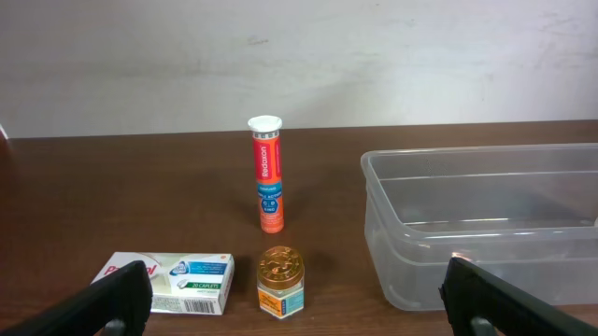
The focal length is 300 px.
If the robot turns its camera a little to the left, does the white Panadol box seen at (190, 276) move toward the middle of the view? Format: JSON -> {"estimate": "yes"}
Which image direction, right or left, takes a centred tool away from the white Panadol box seen at (190, 276)? Format: JSON -> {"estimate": "right"}
